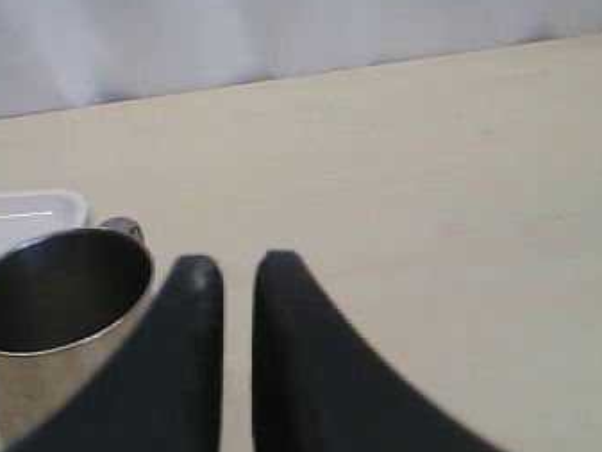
Input: From where the camera is, is pixel [490, 93] the more distant one compared to pixel [456, 252]?
Output: yep
Input: Give an estimate of the distance between pixel [465, 33] and pixel [563, 354]. I need it in m. Roughly is fine. Number only.
Output: 0.37
Input: Could you figure out which of pixel [34, 404] and pixel [563, 286] is farther away?
Output: pixel [563, 286]
Input: Check: pixel [465, 33] nearer than 1m to camera?
Output: yep
Input: From the camera, how far is pixel [211, 277]? I need it in m. Roughly is fine. Number only.
Output: 0.11
Input: Distance of pixel [563, 354] from the lens? I need it in m. Roughly is fine. Number only.
Output: 0.43
